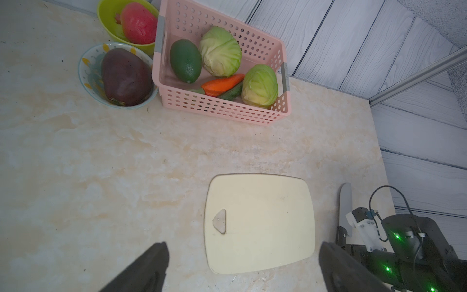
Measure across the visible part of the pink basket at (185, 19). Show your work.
Physical size: about 30.3 cm
Edge pixels: (154, 50), (287, 74)
Apparent size = sqrt((287 - 154)^2 + (74 - 50)^2) = 135 px
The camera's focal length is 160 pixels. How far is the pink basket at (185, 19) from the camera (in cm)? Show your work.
Depth = focal length * physical size / apparent size = 160 * 30.3 / 135 = 35.9 cm
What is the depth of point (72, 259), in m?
0.248
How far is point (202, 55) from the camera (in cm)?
36.8
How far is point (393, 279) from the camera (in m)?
0.293
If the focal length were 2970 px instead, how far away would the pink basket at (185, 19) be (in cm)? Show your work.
Depth = focal length * physical size / apparent size = 2970 * 30.3 / 135 = 666.6 cm
